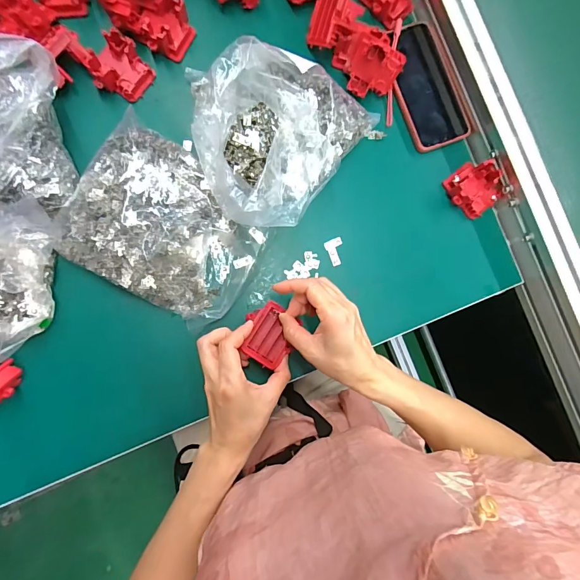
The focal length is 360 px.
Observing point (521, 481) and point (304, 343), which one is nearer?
point (521, 481)

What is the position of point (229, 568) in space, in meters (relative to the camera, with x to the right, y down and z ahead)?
(-0.041, 0.189, 0.242)

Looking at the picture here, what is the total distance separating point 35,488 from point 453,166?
0.640 meters

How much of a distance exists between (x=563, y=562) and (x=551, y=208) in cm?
38.8

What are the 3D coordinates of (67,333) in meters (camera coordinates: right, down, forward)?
(-0.256, 0.051, 0.411)

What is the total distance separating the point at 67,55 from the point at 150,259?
0.256 m

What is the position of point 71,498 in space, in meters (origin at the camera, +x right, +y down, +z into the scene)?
(-0.659, 0.631, 1.078)

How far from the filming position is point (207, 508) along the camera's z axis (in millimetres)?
352

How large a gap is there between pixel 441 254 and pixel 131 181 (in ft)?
1.314

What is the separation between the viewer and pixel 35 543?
1.054 m

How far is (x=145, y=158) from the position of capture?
400mm

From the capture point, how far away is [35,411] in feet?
1.325

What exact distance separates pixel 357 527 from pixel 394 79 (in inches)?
19.09

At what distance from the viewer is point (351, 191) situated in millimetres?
478

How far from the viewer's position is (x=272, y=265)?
450 millimetres

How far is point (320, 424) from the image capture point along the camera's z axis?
0.442 metres

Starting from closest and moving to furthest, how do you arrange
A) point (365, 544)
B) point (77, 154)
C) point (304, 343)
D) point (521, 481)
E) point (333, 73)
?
point (365, 544) → point (521, 481) → point (304, 343) → point (77, 154) → point (333, 73)

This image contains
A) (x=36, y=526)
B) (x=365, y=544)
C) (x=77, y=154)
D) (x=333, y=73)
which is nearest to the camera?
(x=365, y=544)

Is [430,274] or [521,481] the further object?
[430,274]

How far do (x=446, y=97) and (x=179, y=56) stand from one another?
359 mm

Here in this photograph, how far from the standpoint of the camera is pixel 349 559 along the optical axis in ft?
0.732

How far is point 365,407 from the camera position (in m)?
0.466
